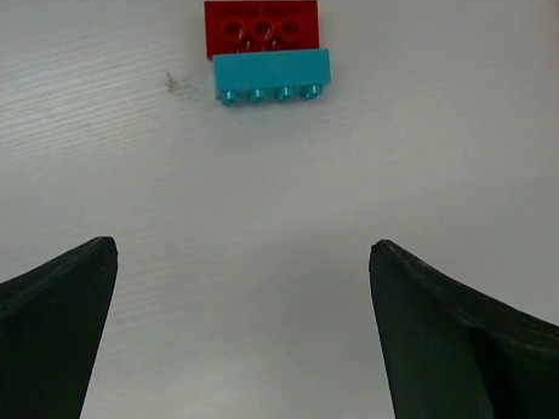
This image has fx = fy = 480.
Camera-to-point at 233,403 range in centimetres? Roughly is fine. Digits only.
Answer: 29
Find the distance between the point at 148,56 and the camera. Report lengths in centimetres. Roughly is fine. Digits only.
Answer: 27
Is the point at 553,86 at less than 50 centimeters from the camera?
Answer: yes
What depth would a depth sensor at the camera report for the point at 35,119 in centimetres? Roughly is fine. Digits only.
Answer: 26
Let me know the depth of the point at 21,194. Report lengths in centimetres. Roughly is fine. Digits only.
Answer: 27
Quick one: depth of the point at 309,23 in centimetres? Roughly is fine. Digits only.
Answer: 26
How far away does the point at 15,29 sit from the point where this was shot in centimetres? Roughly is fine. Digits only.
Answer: 26
